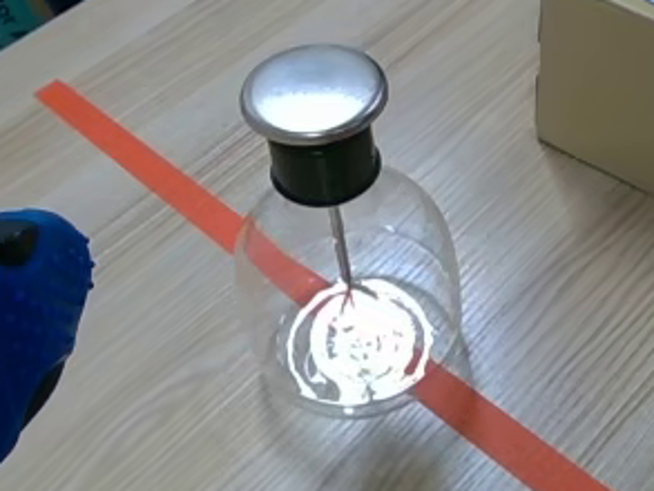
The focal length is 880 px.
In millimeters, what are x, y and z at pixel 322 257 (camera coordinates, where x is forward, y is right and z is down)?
(329, -1, 4)

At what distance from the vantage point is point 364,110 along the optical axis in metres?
0.279

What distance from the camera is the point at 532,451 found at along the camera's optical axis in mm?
360

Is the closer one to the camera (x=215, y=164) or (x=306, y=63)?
(x=306, y=63)

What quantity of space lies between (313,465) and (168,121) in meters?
0.242

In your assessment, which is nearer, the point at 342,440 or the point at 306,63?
the point at 306,63

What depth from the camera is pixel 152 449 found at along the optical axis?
390mm

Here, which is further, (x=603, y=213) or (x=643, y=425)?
(x=603, y=213)

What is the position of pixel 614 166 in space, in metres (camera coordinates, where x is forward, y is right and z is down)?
(0.437, 0.146, -0.040)

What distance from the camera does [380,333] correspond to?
347 mm

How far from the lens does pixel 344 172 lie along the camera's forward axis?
0.299 metres

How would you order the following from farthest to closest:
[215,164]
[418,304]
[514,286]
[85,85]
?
[85,85]
[215,164]
[514,286]
[418,304]

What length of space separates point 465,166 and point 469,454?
0.165 metres

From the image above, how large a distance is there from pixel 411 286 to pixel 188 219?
17.3 cm

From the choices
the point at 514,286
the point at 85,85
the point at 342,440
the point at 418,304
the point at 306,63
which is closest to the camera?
the point at 306,63

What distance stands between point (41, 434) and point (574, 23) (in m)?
0.306

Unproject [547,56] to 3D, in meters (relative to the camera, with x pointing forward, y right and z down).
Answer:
(0.423, 0.108, -0.093)

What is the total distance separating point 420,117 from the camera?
0.496m

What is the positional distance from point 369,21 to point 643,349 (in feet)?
0.925

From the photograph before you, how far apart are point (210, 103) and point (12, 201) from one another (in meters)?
0.127

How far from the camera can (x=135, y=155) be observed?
1.677ft

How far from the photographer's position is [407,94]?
0.508m

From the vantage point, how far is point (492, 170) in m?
0.461
